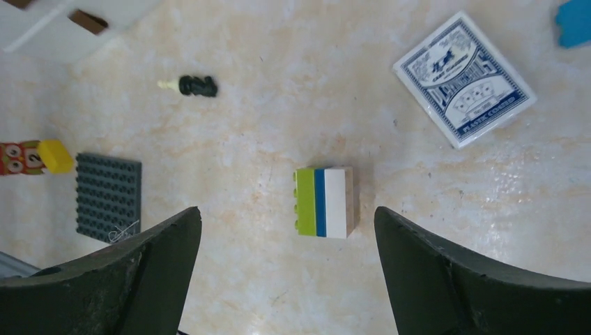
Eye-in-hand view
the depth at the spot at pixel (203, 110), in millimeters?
The spot at pixel (203, 110) sits about 363 millimeters away.
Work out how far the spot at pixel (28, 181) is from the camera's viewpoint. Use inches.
20.8 inches from the camera.
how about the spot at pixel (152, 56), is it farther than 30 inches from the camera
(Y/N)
N.
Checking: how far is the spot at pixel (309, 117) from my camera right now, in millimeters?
I'd estimate 311 millimeters.
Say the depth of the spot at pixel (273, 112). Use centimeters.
It's about 32.6 centimeters away.
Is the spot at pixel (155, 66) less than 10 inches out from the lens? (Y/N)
N.
